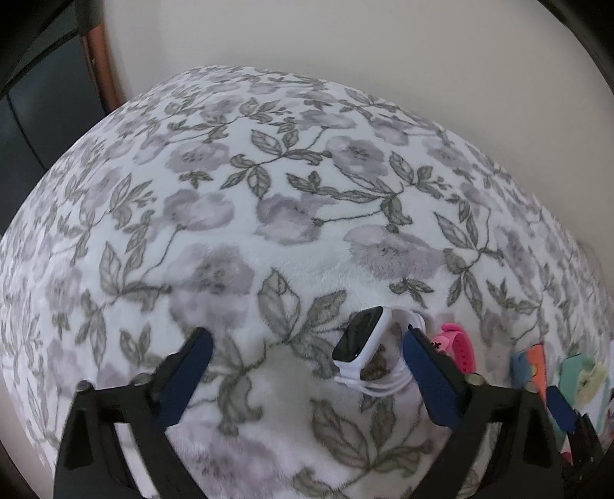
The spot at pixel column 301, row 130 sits 23.9 centimetres from the camera.
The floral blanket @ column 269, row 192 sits 19.1 centimetres from the camera.
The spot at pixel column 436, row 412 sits 6.8 centimetres from the camera.
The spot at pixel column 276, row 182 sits 19.7 centimetres from the camera.
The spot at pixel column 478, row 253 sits 17.5 centimetres from the camera.
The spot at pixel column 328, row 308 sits 14.9 centimetres from the camera.
